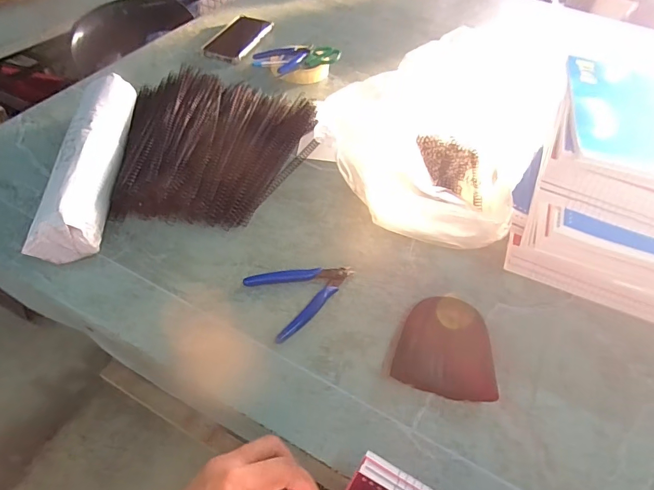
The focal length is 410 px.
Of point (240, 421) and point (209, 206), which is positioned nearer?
point (240, 421)

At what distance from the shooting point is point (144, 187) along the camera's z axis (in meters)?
0.485

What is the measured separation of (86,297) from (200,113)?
302 mm

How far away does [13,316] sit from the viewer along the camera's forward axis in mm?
1227

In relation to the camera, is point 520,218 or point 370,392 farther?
point 520,218

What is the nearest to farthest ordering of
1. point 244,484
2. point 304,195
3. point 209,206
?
point 244,484, point 209,206, point 304,195

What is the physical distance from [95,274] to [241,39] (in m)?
0.608

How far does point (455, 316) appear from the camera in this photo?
0.422m

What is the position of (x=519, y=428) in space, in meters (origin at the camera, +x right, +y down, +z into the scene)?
(0.182, 0.173, 0.385)

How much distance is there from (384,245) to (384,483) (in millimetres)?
280

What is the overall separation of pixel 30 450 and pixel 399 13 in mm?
1503

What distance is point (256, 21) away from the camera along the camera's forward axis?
0.908 metres

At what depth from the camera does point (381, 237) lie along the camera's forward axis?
0.529 m

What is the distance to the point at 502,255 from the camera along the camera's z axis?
52.3cm

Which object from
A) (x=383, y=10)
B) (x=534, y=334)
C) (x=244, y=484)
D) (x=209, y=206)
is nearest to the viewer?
(x=244, y=484)

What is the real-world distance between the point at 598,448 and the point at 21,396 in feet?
4.538

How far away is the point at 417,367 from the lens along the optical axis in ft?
1.302

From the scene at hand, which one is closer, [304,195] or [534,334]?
[534,334]

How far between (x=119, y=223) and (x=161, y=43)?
0.491 metres

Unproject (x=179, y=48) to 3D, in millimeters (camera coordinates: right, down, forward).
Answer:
(-293, -392, 809)

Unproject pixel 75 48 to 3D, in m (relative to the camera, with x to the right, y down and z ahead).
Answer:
(-0.615, -0.482, 0.995)

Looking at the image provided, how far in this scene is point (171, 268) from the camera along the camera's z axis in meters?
0.475

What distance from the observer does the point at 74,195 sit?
458 millimetres
